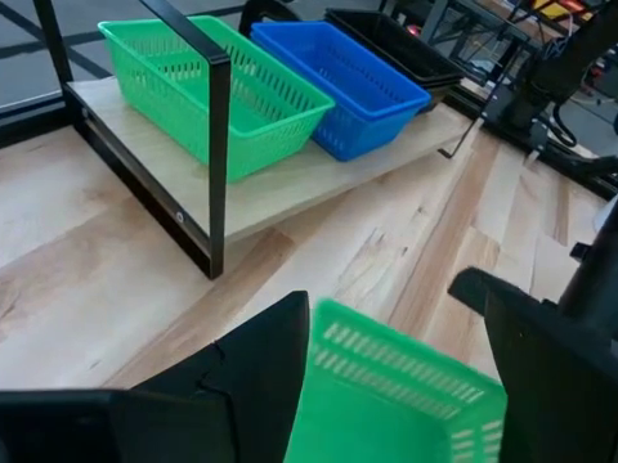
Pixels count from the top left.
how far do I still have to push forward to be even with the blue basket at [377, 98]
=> 38.2 centimetres more.
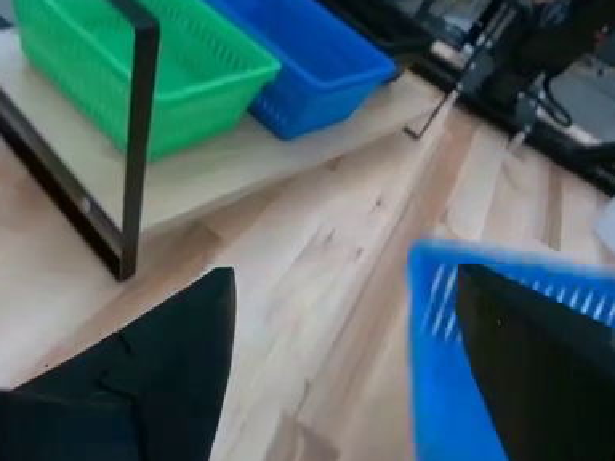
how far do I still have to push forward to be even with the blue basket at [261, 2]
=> 41.9 centimetres more.
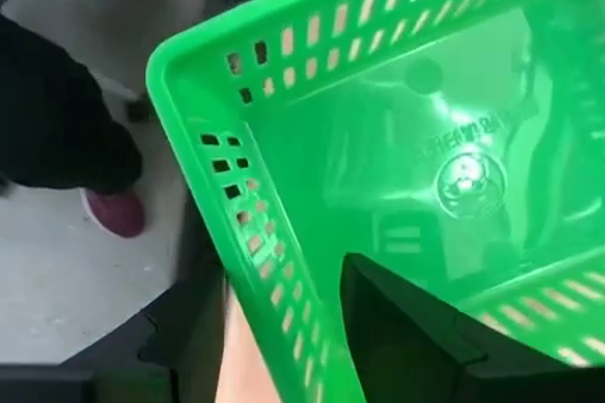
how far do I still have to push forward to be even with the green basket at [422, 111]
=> 6.5 centimetres more.
